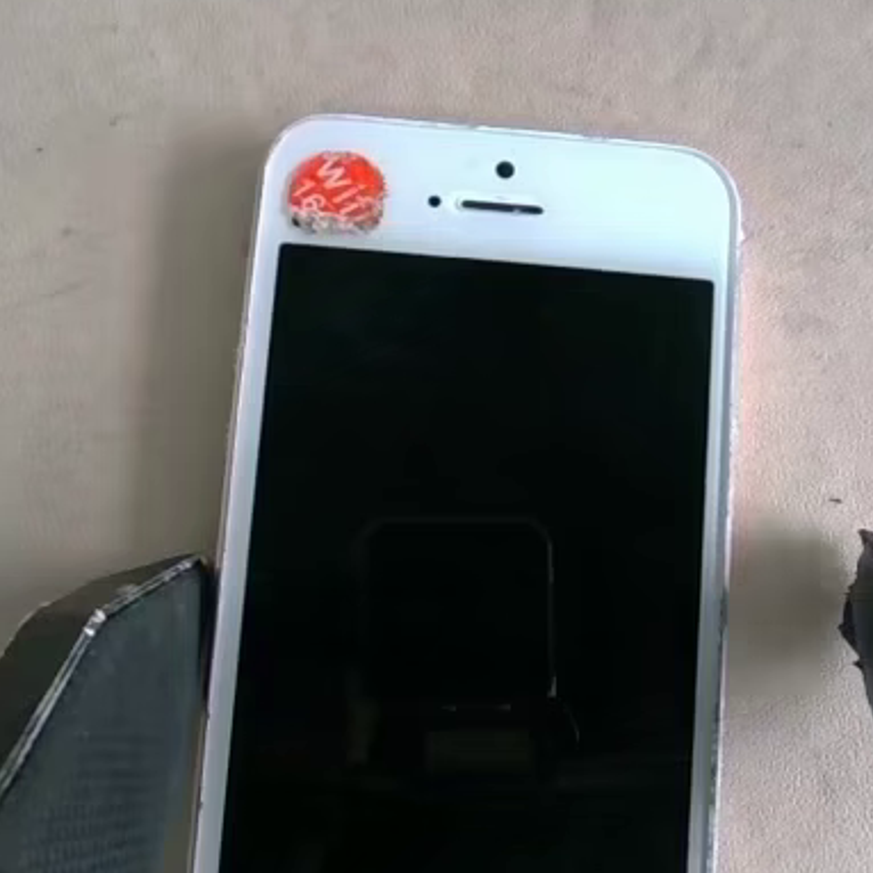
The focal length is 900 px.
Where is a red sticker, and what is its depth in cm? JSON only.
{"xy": [333, 192], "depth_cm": 10.5}
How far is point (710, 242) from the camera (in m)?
0.11
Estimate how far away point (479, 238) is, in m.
0.11
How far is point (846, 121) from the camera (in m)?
0.12
